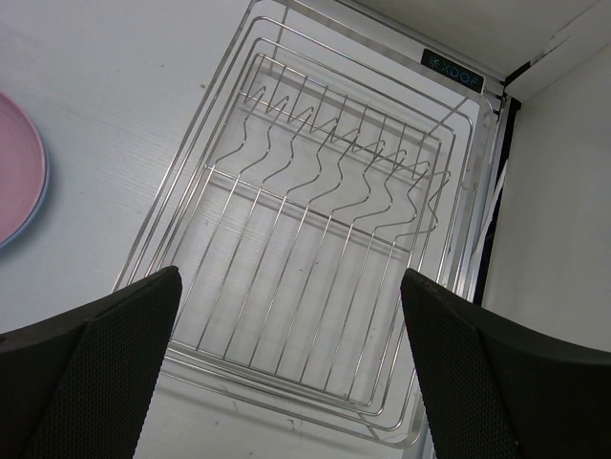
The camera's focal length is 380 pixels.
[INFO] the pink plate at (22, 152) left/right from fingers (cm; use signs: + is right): -31.0
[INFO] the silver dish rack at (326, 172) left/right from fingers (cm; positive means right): 3.1
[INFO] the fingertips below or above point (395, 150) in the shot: below
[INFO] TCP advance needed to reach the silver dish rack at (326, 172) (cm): 29.3
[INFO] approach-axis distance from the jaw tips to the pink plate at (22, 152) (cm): 24.6
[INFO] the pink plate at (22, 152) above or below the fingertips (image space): above
